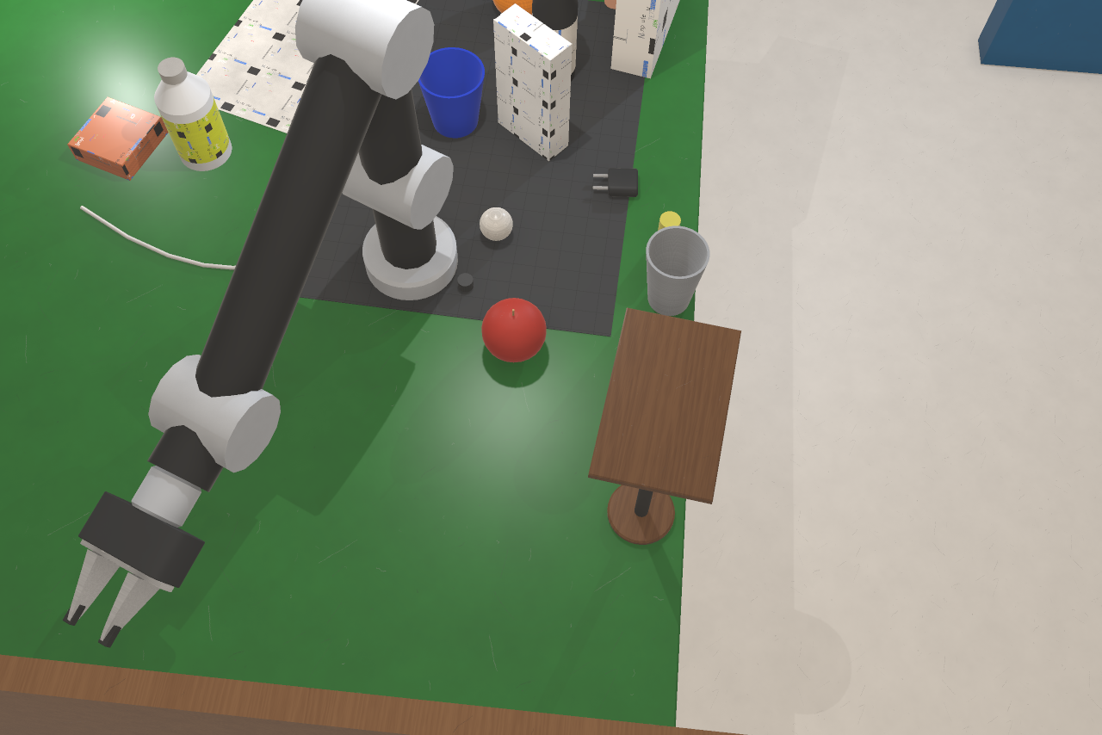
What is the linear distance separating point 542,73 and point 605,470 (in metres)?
0.558

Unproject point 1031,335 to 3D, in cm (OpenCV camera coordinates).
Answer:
(93.5, -6.3, 209.5)

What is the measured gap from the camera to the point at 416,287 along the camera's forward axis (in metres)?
1.238

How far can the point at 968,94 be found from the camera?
2.386m

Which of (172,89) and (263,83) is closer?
(172,89)

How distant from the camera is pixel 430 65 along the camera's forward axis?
1.340m

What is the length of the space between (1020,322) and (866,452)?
440mm

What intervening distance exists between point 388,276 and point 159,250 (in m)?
0.288

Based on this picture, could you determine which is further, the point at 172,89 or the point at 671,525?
the point at 172,89

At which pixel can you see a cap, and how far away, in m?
(465, 282), 1.261 m

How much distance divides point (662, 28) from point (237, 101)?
562mm

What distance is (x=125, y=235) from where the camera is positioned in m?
1.298

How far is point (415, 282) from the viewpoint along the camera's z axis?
4.051ft

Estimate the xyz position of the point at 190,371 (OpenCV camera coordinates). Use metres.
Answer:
(-0.344, 0.004, 1.029)

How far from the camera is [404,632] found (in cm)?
108.1

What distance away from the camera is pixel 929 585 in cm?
185.6

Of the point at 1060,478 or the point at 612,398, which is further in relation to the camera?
the point at 1060,478

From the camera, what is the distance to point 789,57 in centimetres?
243.2
